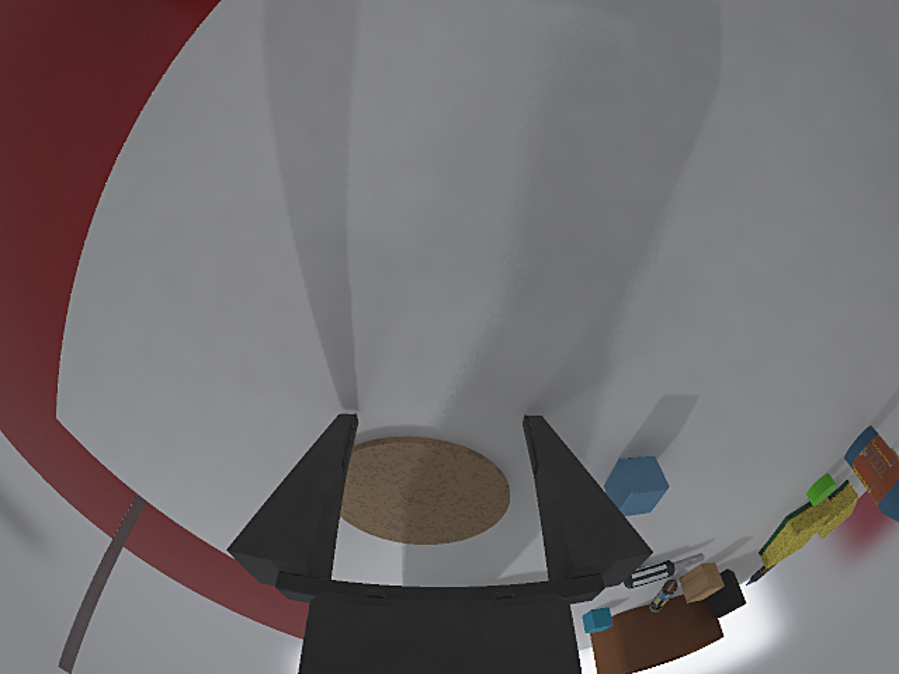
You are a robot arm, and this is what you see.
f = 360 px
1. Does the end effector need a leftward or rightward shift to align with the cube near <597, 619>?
Right.
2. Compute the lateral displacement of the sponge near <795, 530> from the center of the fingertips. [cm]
39.3 centimeters to the right.
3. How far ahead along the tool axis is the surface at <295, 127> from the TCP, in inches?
0.2 inches.
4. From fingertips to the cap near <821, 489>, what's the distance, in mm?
417 millimeters.
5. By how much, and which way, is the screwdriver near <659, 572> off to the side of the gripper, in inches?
7.7 inches to the right.
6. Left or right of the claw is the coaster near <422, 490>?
Left.
